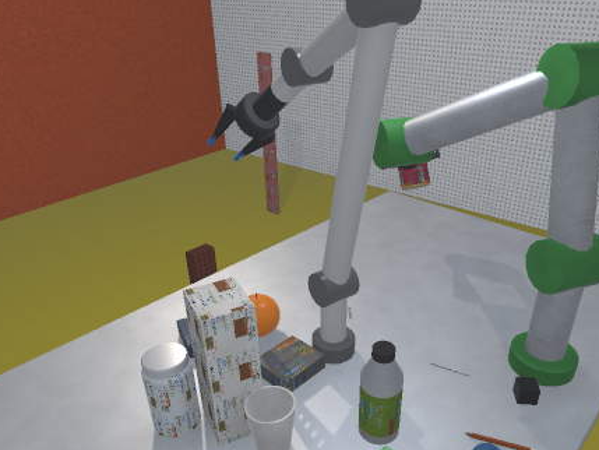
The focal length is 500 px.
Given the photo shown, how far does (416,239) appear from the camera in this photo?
120.4cm

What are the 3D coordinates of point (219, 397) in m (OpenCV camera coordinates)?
(-0.101, 0.219, 0.636)

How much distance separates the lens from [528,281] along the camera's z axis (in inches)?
40.02

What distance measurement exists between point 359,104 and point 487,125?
0.786 ft

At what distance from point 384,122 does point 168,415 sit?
543 millimetres

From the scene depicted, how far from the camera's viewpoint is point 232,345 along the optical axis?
61.4 cm

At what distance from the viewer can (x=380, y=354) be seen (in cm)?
61.2

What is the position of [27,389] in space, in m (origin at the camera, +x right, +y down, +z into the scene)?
(-0.416, 0.252, 0.790)

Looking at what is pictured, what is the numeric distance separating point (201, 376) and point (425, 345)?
387mm

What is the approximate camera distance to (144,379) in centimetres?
65.0

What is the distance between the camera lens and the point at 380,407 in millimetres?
629

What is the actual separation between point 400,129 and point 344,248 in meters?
0.233

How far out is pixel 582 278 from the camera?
0.667 metres

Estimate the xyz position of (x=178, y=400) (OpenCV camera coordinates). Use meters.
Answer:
(-0.158, 0.229, 0.657)

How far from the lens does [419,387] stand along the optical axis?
0.752 metres

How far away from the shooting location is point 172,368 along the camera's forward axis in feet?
2.097
